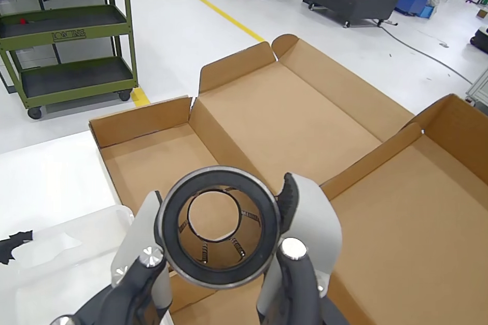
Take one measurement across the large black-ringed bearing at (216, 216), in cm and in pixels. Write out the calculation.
Actual size ≈ 5.1 cm
Edge pixels: (200, 169), (240, 284)
Size in the image = sqrt((240 - 200)^2 + (284 - 169)^2) = 122 px
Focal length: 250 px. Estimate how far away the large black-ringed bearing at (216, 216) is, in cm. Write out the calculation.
Distance from the camera = focal length * actual size / size in the image = 250 * 5.1 / 122 = 10.5 cm
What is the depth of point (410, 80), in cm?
204.7
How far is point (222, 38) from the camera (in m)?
2.16
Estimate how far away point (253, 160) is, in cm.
41.4
